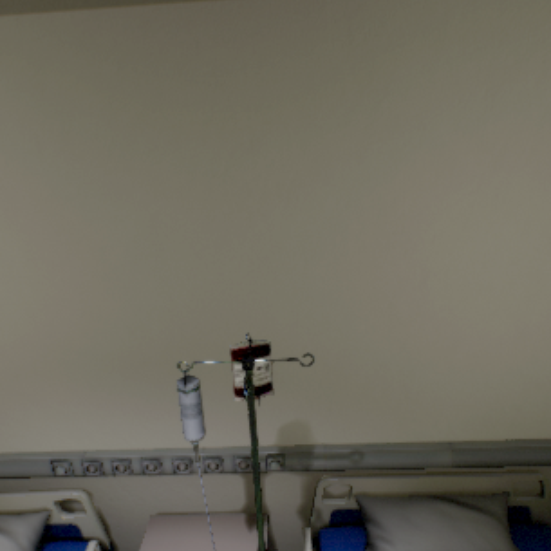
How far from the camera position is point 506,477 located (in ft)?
7.52

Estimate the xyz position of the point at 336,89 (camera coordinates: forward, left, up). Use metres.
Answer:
(1.94, -0.19, 0.58)

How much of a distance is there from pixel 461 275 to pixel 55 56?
1.54m

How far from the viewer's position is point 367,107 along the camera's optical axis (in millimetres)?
1953

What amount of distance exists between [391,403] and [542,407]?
591 mm

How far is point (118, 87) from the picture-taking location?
195 centimetres

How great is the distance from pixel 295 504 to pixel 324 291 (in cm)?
97

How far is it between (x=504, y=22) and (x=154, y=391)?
173 cm

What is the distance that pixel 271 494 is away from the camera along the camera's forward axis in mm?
2387

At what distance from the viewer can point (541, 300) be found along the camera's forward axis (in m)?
2.13

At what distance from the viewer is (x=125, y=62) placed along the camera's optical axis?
192 centimetres

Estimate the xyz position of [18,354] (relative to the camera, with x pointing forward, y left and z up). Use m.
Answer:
(2.22, 1.01, -0.32)

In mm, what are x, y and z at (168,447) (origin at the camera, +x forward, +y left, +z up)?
(2329, 447, -724)

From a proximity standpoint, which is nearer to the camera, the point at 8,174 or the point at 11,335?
the point at 8,174

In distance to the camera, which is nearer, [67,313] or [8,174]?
[8,174]

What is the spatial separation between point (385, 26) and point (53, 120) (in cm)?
110

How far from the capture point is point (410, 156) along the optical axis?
6.54 feet

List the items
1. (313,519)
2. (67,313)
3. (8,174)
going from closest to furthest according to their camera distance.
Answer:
(8,174)
(67,313)
(313,519)

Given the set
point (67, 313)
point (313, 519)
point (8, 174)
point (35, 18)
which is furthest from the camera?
point (313, 519)

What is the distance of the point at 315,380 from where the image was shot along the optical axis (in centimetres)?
223

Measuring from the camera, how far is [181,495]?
2399 millimetres

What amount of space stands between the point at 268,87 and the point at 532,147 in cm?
88

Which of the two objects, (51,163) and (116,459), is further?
(116,459)
